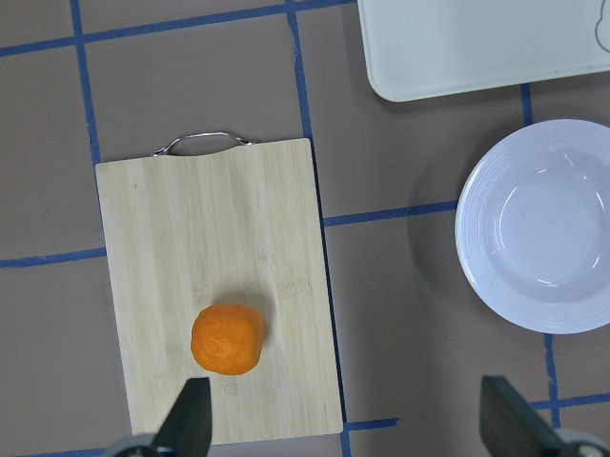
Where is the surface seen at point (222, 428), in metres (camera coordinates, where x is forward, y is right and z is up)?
(0.509, -0.098, -0.229)

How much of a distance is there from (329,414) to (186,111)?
0.379 m

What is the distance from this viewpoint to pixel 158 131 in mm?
497

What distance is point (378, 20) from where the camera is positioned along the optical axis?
478 millimetres

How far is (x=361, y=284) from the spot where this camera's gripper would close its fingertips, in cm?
34.3

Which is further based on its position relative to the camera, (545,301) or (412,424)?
(412,424)

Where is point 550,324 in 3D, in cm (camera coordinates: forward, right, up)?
(46.5, 25.6, -9.9)

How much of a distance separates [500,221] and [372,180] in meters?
0.144

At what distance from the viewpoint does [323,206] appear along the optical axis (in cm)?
49.5

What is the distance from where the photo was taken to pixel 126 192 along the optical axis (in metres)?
0.499

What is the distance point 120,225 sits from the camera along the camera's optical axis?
50.1 centimetres

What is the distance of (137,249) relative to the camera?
50.2cm

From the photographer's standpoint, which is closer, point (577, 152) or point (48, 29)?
point (577, 152)

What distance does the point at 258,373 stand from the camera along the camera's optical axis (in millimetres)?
504

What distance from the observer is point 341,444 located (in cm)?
51.2

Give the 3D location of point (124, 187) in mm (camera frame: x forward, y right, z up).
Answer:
(499, -207, 49)

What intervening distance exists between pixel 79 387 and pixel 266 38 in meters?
0.456

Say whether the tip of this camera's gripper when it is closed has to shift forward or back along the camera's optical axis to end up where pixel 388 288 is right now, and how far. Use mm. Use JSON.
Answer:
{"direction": "forward", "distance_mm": 338}

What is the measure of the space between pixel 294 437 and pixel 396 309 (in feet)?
0.620

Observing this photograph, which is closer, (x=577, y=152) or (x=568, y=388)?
(x=577, y=152)

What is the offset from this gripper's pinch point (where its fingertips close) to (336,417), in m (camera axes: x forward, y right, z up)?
(0.344, 0.021, -0.156)

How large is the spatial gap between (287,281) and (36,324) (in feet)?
0.982

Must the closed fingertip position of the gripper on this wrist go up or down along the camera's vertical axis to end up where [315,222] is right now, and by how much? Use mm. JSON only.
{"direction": "up", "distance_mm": 66}

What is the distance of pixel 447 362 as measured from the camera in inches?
19.74

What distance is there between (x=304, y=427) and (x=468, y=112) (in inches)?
15.68
